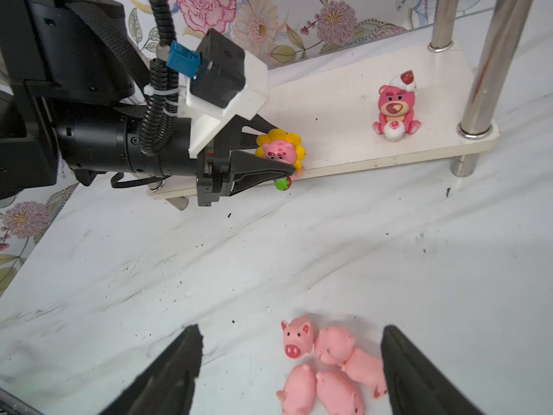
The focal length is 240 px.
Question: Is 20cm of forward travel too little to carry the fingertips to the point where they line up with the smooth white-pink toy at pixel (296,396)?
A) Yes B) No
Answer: B)

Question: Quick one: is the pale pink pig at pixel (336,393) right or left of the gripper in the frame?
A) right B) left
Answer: A)

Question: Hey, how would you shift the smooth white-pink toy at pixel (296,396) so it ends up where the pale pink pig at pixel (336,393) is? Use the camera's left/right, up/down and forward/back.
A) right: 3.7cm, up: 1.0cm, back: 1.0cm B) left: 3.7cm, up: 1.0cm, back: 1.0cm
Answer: A)

